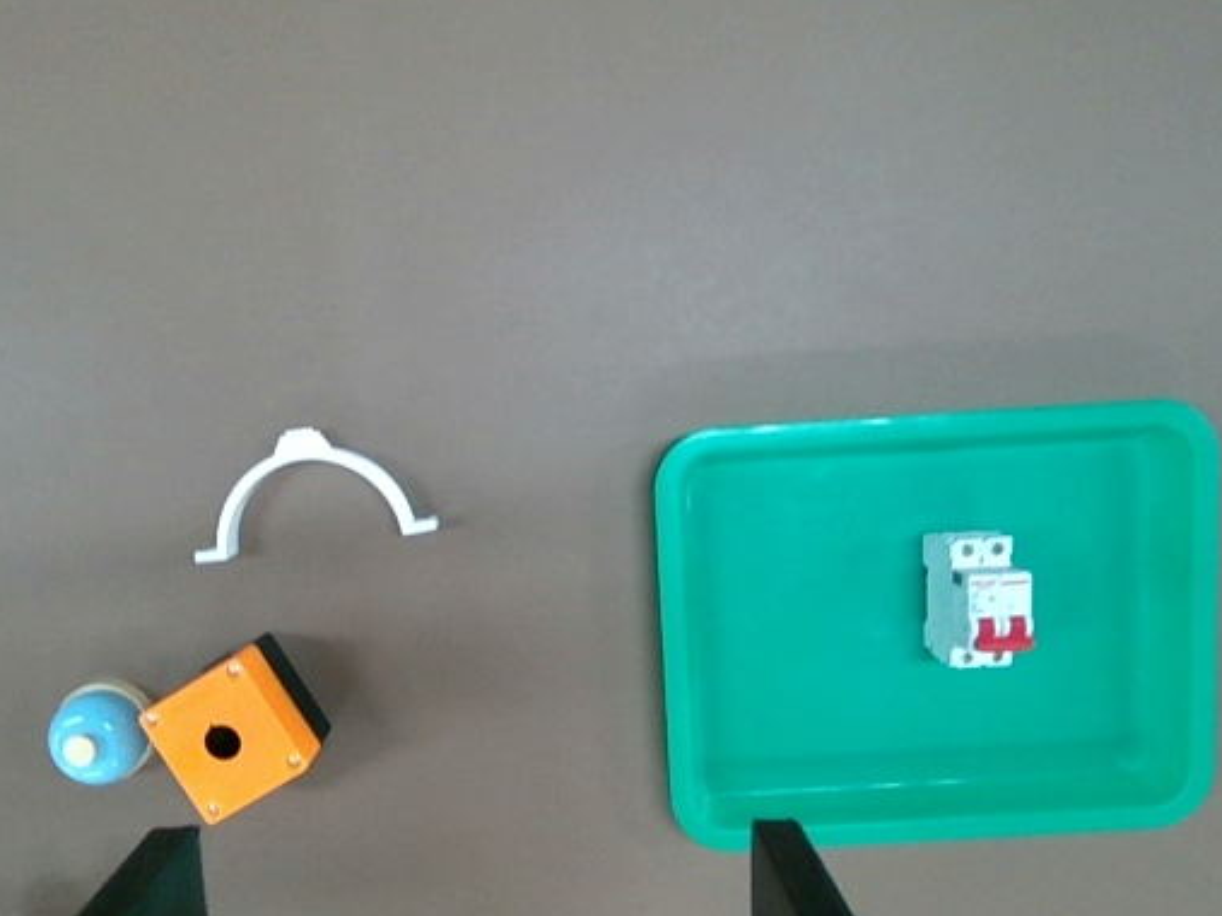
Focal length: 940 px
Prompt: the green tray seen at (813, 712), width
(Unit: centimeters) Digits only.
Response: 33.1

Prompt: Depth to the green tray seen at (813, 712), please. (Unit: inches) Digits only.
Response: 23.5

